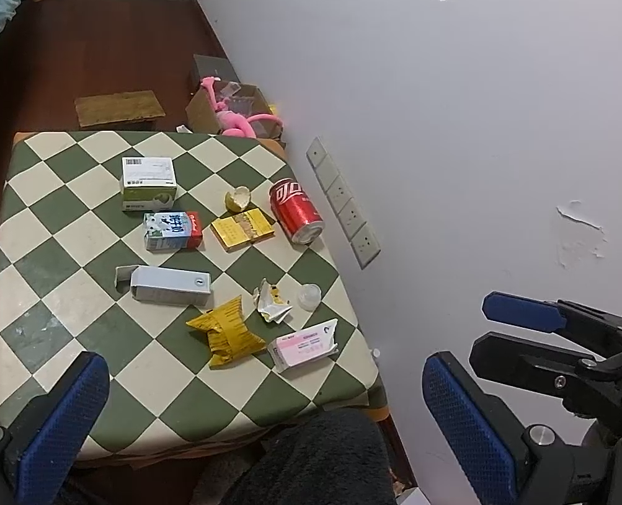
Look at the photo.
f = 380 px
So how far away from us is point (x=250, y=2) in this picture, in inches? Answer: The camera is 58.9 inches from point (x=250, y=2).
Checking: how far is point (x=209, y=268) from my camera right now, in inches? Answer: About 22.8 inches from the camera.
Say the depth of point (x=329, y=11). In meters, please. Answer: Point (x=329, y=11) sits about 1.067 meters away.
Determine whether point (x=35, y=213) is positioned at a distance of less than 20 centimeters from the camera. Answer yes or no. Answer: No
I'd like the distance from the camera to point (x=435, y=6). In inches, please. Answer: 29.6 inches or so.
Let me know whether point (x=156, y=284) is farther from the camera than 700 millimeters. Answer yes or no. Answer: No
